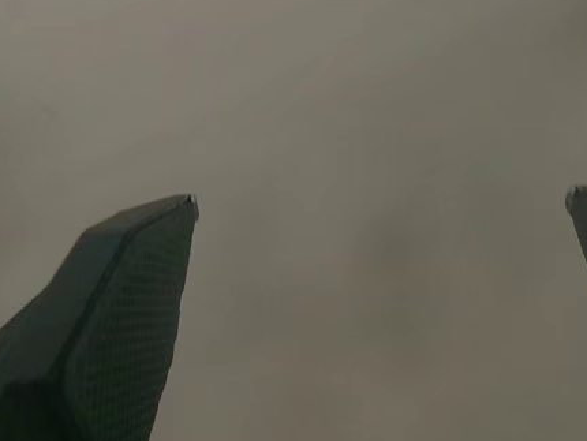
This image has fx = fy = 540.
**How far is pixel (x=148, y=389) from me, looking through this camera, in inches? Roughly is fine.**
Maybe 3 in.

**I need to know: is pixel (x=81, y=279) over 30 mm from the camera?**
yes

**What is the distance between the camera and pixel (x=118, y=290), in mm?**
I'd say 69 mm.

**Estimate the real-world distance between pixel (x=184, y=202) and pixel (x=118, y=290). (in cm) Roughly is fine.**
Estimated: 3 cm.

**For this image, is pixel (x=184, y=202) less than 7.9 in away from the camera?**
yes

